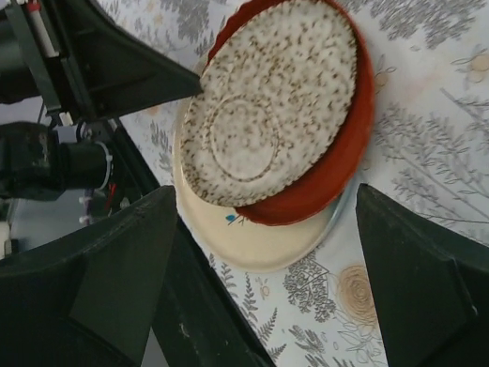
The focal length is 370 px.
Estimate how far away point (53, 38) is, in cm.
23.4
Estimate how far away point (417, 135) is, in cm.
23.0
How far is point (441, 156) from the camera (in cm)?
22.0
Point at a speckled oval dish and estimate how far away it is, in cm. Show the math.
Position in the image: (270, 112)
Edge pixels: (196, 192), (342, 15)
Apparent size = √((342 - 196)² + (192 - 15)²) = 229 px
Actual size ≈ 17.2 cm
Depth = focal length × actual size / apparent size = 370 × 17.2 / 229 = 27.8 cm
